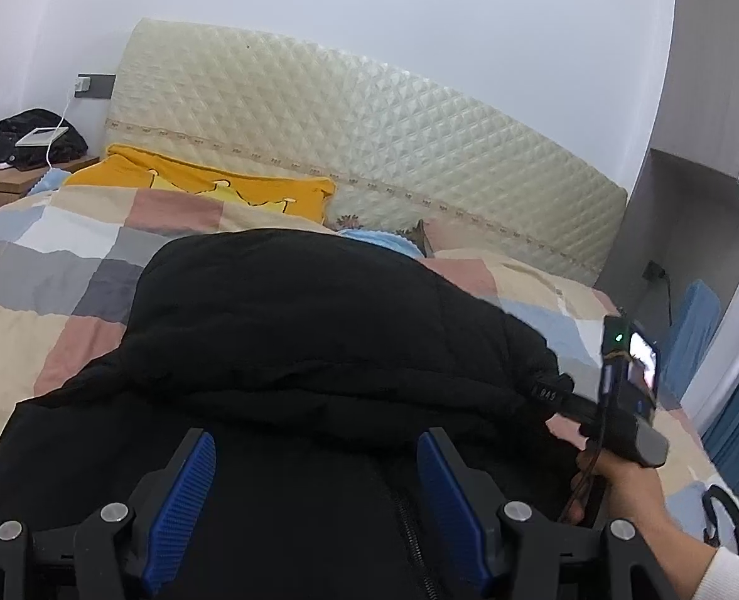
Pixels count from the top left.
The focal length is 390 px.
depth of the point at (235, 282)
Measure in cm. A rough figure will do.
30
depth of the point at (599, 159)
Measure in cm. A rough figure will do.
124
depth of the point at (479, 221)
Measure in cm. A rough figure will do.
116
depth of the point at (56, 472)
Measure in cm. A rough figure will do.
16
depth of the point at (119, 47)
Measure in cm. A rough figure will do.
84
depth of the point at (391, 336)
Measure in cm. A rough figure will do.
31
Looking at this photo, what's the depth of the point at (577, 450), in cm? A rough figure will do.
36
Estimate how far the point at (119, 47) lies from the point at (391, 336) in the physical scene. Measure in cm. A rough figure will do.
128
